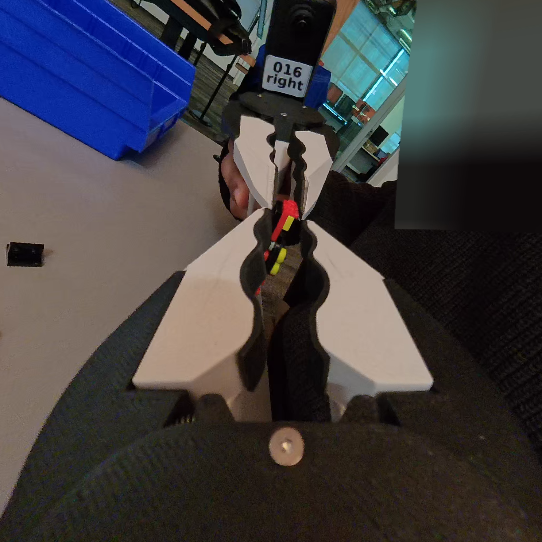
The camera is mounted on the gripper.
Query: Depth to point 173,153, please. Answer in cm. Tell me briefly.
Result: It's about 42.7 cm away.
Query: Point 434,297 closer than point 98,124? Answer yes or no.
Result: Yes
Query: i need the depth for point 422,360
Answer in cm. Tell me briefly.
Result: 6.8 cm from the camera.
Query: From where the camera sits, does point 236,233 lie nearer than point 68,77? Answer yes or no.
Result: Yes
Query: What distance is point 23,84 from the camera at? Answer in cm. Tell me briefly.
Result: Point 23,84 sits about 27.8 cm away.
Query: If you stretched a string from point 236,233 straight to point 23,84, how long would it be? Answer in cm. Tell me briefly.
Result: The distance is about 31.4 cm.
